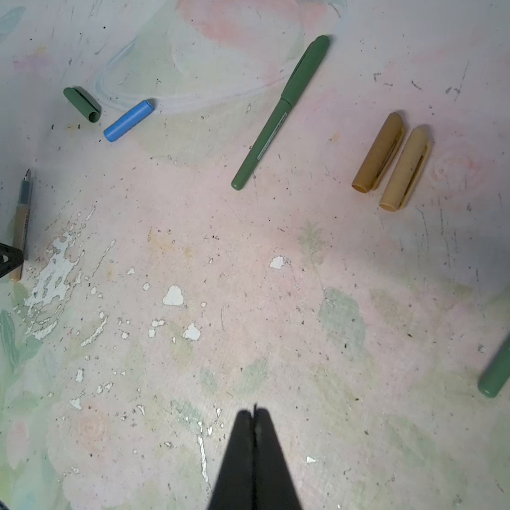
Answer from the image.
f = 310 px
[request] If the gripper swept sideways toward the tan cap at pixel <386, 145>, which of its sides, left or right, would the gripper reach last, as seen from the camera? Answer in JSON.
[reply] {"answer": "right"}
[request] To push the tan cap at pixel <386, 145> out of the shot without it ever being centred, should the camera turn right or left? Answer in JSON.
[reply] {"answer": "left"}
